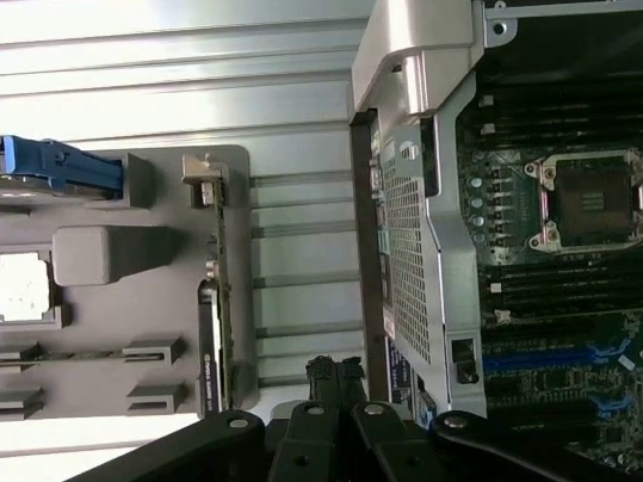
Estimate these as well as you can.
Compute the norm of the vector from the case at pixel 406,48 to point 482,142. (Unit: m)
0.169 m

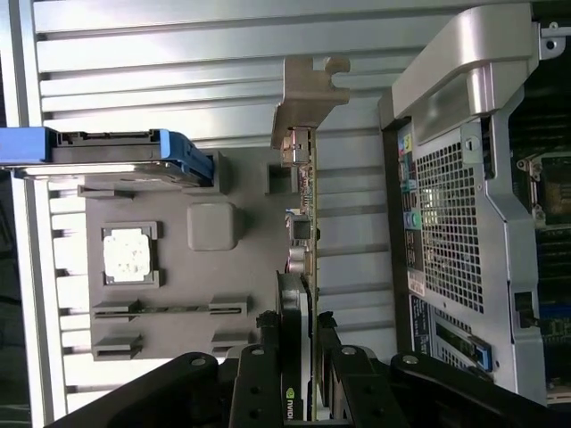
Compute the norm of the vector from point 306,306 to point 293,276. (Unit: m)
0.021 m

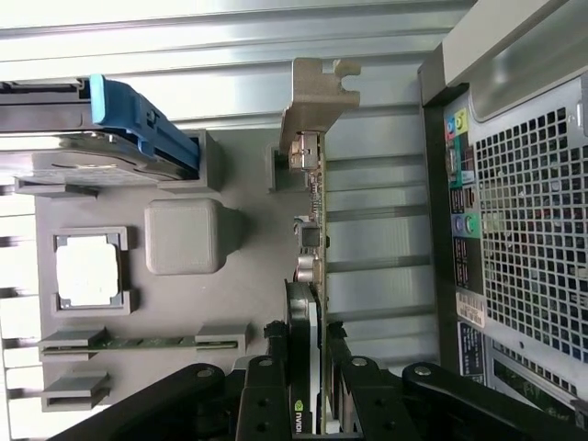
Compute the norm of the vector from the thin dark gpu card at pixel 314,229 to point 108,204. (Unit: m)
0.192 m

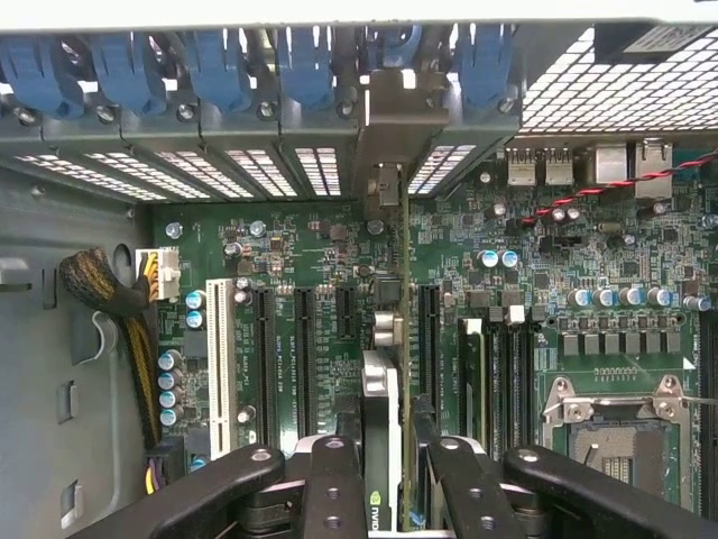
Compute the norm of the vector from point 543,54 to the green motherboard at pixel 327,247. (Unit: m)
0.133 m

